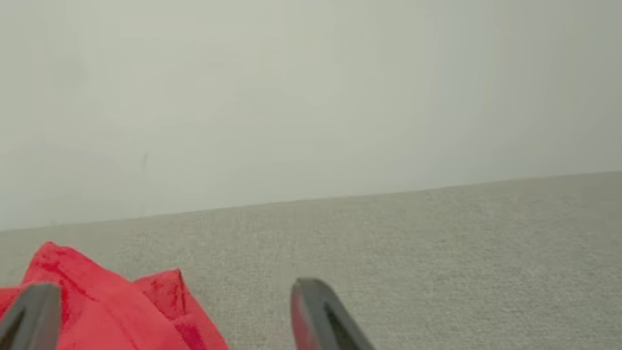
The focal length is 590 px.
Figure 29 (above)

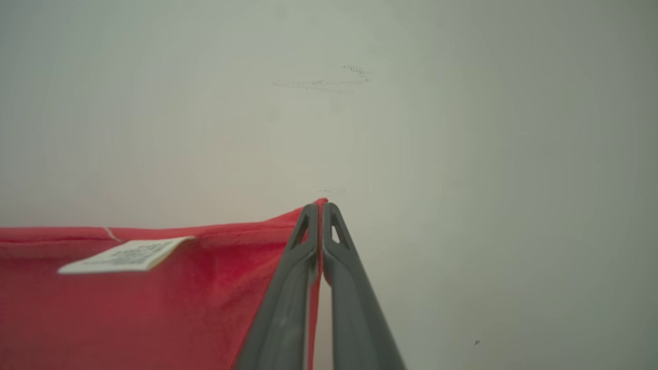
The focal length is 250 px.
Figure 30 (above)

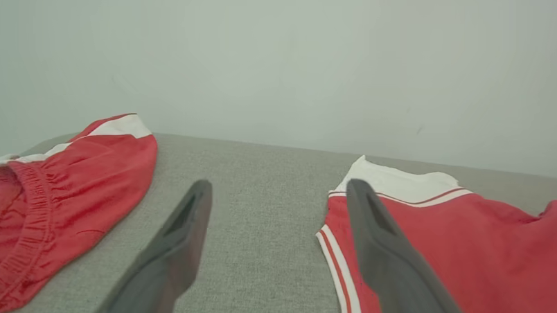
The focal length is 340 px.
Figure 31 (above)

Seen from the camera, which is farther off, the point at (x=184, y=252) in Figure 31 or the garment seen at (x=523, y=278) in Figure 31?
The garment seen at (x=523, y=278) in Figure 31
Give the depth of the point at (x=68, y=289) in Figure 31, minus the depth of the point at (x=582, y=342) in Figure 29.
-0.064 m
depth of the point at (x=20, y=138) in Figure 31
0.661 m
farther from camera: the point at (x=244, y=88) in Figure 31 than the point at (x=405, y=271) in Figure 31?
Yes
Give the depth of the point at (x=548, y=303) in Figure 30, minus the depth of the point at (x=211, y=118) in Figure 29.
-0.334 m
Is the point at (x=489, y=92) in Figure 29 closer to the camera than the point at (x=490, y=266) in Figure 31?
No
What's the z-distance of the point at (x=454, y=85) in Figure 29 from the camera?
0.605 m
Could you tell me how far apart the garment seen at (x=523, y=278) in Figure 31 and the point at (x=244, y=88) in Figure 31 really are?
0.494 m
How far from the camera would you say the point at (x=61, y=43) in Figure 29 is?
0.561 m
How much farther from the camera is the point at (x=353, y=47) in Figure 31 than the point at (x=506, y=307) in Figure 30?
0.315 m
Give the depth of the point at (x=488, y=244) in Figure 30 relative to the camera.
0.289 m
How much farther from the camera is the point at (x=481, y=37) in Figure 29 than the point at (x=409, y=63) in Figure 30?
0.287 m
